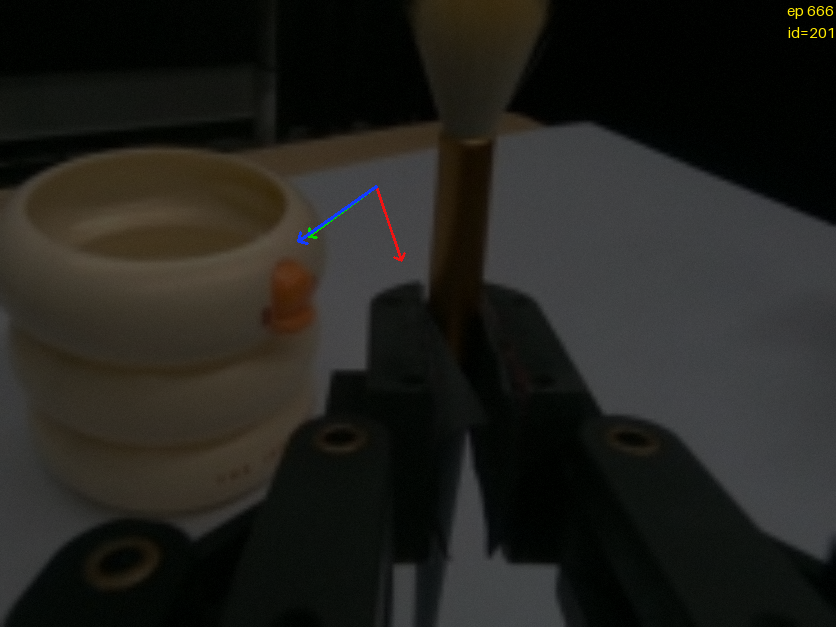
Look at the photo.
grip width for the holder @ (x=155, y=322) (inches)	3.8
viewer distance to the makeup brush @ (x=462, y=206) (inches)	3.6
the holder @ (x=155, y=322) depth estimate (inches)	6.8
